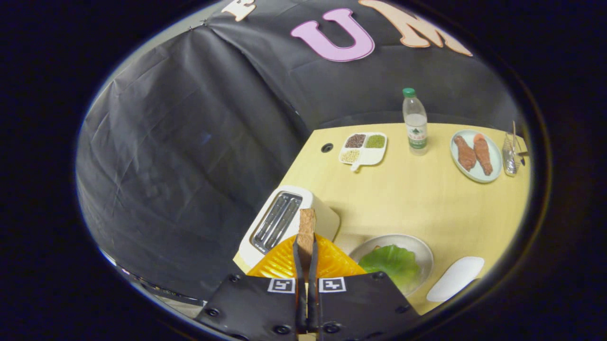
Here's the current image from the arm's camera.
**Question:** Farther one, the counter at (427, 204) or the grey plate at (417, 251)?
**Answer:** counter

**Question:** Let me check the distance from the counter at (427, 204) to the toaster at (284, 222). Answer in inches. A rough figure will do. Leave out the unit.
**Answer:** 13

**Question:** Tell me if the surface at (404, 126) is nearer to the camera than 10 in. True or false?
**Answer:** False.

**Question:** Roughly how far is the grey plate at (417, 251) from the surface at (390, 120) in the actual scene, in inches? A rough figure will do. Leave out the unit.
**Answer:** 23

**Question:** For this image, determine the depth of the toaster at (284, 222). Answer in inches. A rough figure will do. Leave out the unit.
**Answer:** 11

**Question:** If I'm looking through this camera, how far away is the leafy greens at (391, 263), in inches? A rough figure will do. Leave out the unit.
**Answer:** 9

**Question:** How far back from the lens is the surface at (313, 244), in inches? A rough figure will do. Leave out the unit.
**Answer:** 5

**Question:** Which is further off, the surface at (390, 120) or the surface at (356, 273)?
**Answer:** surface at (390, 120)

